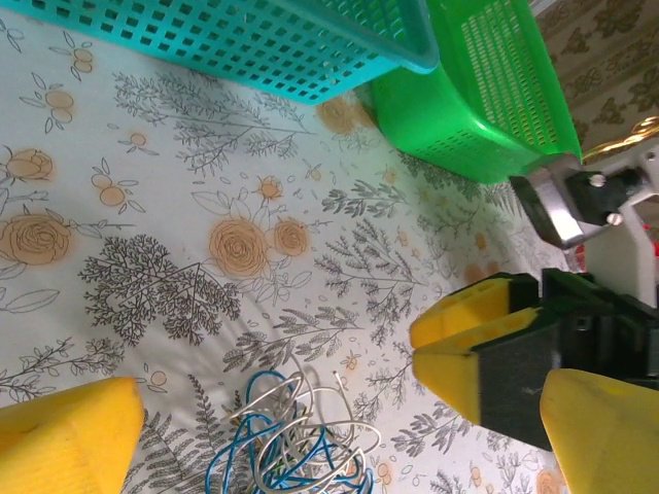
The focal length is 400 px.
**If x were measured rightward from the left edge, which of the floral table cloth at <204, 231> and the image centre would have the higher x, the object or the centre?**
the centre

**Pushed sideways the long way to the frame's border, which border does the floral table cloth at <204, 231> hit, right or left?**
right

